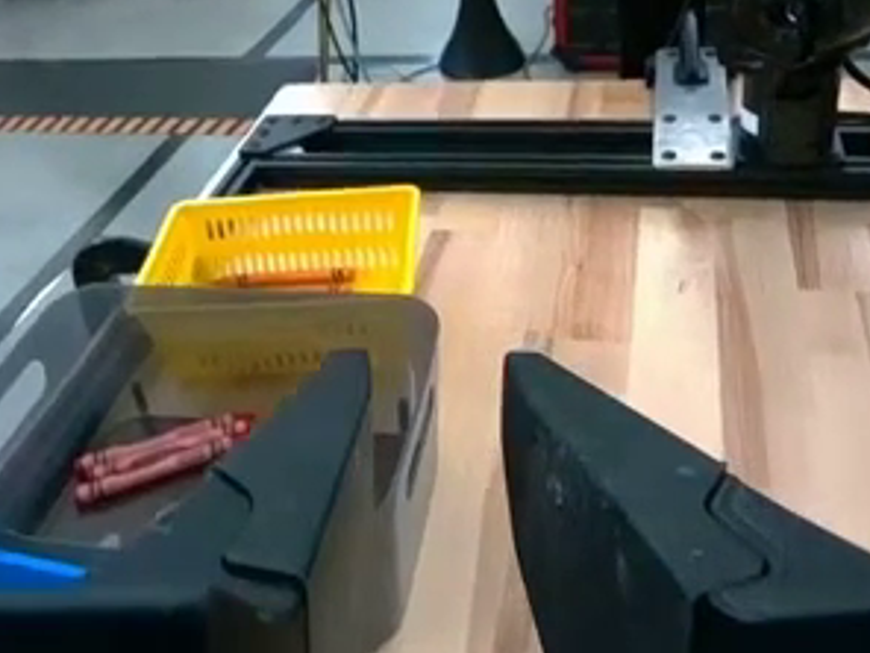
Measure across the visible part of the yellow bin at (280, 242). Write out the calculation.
True size ≈ 15.5 cm
Edges: (154, 239), (418, 239)
Apparent size = 418 − 154 = 264 px
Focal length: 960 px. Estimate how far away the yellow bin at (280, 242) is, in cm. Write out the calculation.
Depth = focal length × true size ÷ apparent size = 960 × 15.5 ÷ 264 = 56.4 cm
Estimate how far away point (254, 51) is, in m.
3.30
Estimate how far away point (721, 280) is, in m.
0.54
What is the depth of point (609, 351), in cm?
50.2
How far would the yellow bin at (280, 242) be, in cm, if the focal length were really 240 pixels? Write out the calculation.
Depth = focal length × true size ÷ apparent size = 240 × 15.5 ÷ 264 = 14.1 cm
